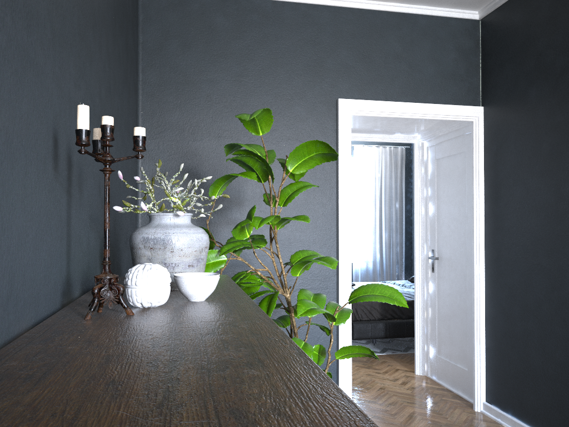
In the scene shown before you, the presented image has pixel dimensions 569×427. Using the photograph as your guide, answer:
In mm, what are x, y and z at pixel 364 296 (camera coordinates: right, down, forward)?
(354, 332, 2189)

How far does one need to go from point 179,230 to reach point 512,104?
110 inches

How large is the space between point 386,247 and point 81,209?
24.1 ft

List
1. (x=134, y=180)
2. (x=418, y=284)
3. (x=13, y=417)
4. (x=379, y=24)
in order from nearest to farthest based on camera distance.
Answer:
(x=13, y=417) < (x=134, y=180) < (x=379, y=24) < (x=418, y=284)

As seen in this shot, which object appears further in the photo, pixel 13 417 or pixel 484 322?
pixel 484 322

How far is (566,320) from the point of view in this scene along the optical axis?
9.49ft

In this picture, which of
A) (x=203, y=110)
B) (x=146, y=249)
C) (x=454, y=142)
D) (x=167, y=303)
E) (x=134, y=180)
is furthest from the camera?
(x=454, y=142)

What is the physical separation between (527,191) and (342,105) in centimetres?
136

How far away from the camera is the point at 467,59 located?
3.72 meters

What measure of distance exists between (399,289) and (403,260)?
2421 mm

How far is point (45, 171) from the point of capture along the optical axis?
1.07 m

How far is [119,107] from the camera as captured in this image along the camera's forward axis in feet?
7.59

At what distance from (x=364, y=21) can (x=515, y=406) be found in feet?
9.42

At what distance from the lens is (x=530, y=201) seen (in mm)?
3191

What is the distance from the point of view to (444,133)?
4209 mm

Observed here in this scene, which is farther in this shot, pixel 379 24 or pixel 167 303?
pixel 379 24

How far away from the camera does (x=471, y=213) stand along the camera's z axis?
12.7 ft

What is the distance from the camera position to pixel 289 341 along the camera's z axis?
81 centimetres

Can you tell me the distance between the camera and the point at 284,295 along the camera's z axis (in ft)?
7.57

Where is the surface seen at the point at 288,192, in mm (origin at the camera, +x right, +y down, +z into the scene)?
(20, -137, 2312)

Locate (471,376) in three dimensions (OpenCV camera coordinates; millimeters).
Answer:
(1472, 1218, 3879)

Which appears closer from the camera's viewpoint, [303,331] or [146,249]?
[146,249]

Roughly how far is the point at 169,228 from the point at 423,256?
355 centimetres
